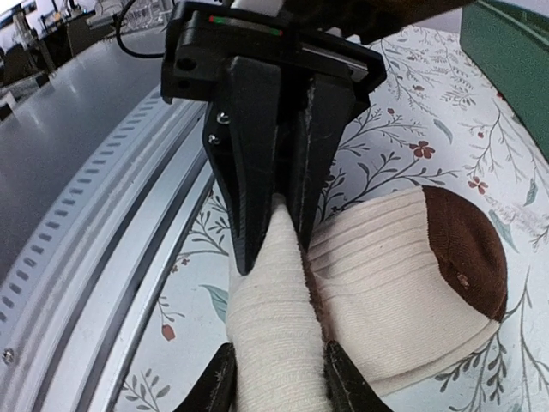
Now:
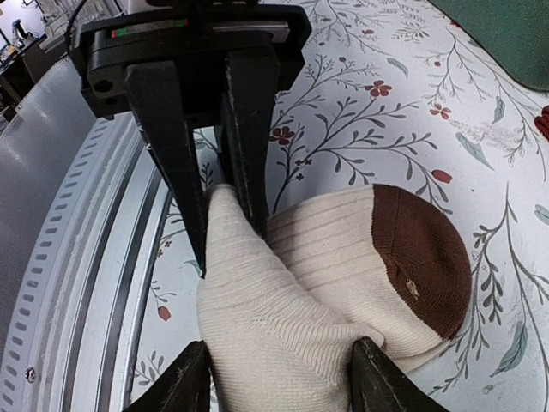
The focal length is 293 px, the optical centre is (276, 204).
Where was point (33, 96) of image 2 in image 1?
[68, 68]
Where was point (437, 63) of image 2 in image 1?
[480, 135]
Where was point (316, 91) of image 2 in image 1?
[362, 138]
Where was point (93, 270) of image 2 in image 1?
[98, 266]
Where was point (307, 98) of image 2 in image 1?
[352, 144]
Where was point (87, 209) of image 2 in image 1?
[104, 201]
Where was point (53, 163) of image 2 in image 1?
[77, 143]
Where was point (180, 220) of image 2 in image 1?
[202, 239]
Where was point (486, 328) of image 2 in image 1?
[486, 406]
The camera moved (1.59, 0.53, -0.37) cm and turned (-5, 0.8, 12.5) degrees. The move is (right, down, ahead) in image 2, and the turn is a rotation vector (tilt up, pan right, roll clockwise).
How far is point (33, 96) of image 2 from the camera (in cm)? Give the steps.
Same point in image 1: (68, 68)
Lens distortion: too large to triangulate
Depth by eye ≈ 45.1 cm
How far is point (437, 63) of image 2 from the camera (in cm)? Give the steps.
Same point in image 1: (480, 135)
Lens distortion: too large to triangulate
Depth by eye ≈ 18.9 cm
